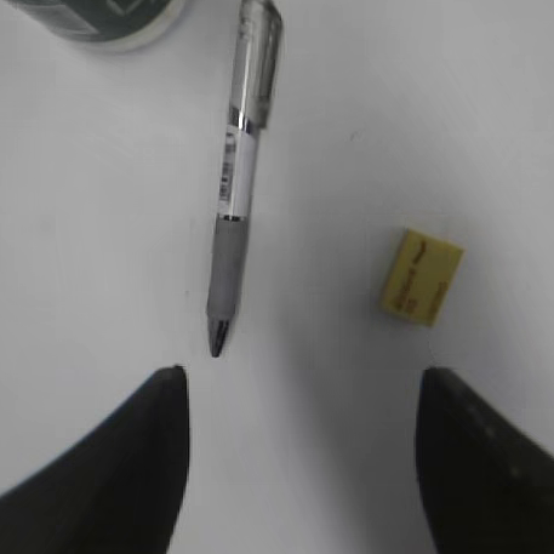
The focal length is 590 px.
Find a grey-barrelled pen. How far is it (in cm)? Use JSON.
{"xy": [260, 33], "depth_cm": 20.9}
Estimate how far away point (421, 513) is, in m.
0.242
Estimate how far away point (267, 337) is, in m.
0.233
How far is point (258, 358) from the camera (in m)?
0.234
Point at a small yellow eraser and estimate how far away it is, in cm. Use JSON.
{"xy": [427, 261], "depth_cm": 21.8}
